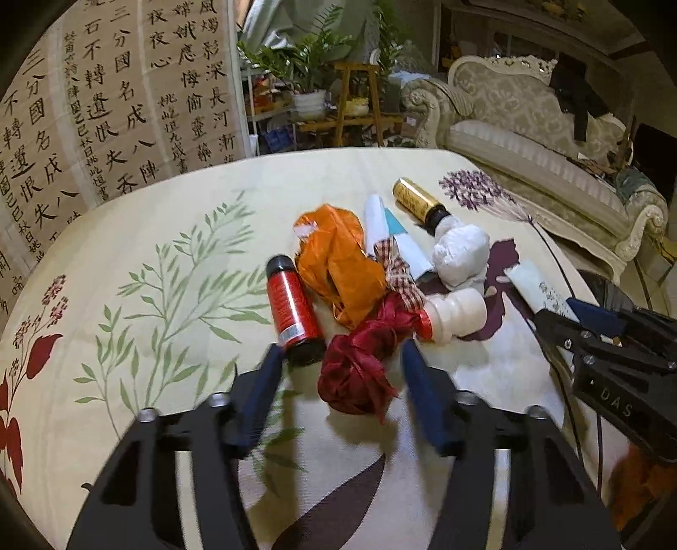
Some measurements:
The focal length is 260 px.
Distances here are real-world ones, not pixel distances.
<question>What's the distance between the spot at pixel (172, 133) and the spot at pixel (301, 368)?</question>
<answer>~89.5 cm</answer>
<question>Estimate how far from the lens the spot at pixel (523, 340) is.</question>
<answer>~13.6 cm</answer>
<question>depth of the spot at pixel (172, 133)</question>
<answer>~60.9 cm</answer>
<question>Compare the depth of the spot at pixel (251, 167) and the spot at pixel (324, 296). Which is farther?</question>
<answer>the spot at pixel (251, 167)</answer>
<question>quick q: the spot at pixel (433, 132) farther from cam than the spot at pixel (301, 368)?</question>
<answer>yes</answer>
<question>What's the camera depth reading for the spot at pixel (273, 102)?</question>
<answer>~104.8 cm</answer>
